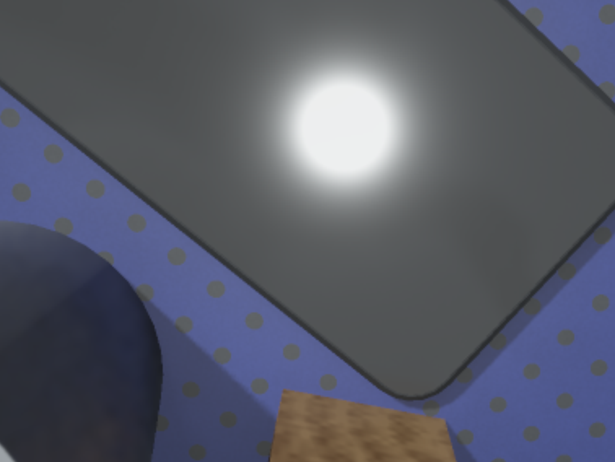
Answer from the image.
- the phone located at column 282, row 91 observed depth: 16.1 centimeters
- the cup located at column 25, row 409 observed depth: 9.6 centimeters
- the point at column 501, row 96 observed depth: 15.9 centimeters
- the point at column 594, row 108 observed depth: 15.9 centimeters
